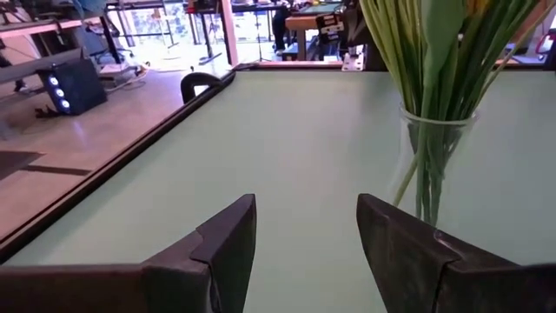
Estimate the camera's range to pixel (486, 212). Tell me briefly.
Roughly 29.1 cm.
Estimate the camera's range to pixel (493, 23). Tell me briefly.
Roughly 13.5 cm.
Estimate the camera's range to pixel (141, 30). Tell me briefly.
Roughly 449.6 cm.
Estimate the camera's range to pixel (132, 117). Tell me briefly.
Roughly 284.9 cm.
